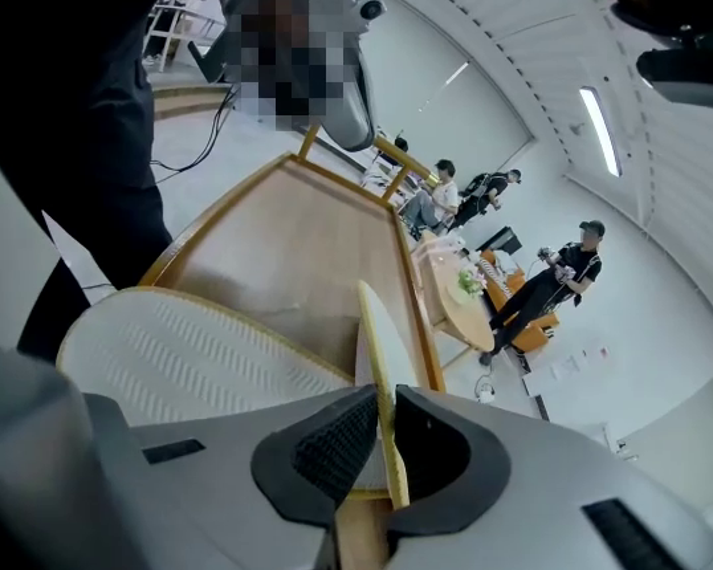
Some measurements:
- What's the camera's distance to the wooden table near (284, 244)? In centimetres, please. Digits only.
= 24
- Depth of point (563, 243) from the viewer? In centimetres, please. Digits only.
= 216
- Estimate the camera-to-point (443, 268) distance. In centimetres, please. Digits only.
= 112
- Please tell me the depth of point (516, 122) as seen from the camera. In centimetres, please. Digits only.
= 219
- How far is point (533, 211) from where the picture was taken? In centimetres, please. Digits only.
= 282
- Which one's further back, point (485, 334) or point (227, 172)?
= point (227, 172)
